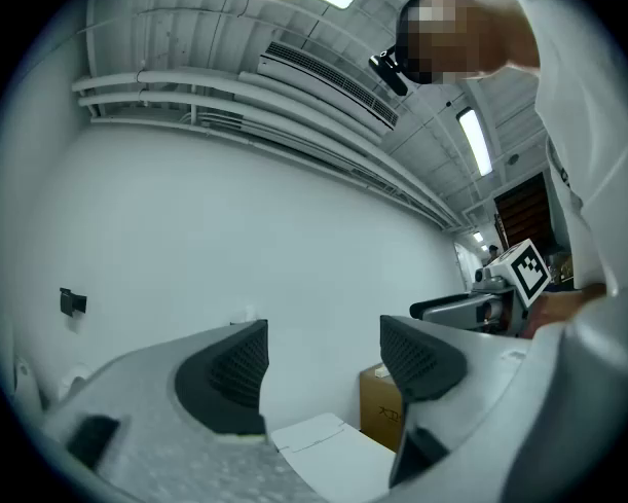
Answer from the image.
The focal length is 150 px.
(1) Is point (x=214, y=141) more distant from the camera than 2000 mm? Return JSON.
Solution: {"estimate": false}
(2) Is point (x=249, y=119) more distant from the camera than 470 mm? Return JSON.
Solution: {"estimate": true}
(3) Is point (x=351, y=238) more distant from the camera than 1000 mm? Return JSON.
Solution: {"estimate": true}
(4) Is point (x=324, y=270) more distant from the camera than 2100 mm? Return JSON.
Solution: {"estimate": false}
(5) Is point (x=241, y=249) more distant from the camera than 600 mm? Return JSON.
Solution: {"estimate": true}
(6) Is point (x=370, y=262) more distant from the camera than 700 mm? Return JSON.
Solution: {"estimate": true}
